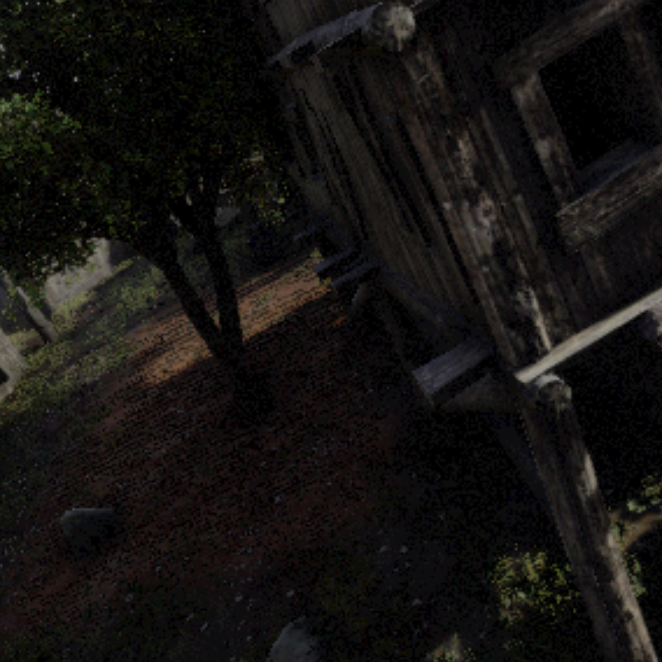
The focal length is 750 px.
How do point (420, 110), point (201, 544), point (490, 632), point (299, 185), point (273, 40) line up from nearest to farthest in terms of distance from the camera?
1. point (420, 110)
2. point (490, 632)
3. point (273, 40)
4. point (201, 544)
5. point (299, 185)

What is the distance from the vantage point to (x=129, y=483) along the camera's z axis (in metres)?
15.1

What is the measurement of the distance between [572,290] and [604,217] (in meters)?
0.60

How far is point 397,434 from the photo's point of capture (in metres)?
11.6

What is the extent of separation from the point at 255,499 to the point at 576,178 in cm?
865

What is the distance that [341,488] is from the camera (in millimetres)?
11688

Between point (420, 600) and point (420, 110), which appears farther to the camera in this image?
point (420, 600)

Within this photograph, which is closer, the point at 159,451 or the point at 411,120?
the point at 411,120

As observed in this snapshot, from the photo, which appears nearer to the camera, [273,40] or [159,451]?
[273,40]

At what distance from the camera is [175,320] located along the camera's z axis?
72.0 ft

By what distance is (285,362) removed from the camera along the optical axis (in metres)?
16.3

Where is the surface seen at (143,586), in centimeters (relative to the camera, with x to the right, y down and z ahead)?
(-289, 388, 1209)

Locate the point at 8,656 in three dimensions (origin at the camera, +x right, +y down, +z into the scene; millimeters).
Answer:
(-4817, 4787, 11832)

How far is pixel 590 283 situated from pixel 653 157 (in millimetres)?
1054

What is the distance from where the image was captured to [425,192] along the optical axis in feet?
18.3

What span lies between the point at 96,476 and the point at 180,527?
378 centimetres

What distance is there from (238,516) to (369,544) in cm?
289

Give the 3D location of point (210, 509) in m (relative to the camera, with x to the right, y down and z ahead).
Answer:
(-2.00, 2.92, 12.93)

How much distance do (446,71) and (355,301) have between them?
8357mm

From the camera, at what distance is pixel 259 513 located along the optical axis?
12.1 meters

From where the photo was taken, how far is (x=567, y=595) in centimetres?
814

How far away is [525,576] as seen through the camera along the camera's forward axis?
8622 millimetres

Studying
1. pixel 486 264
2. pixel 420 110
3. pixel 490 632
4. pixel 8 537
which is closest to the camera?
pixel 420 110
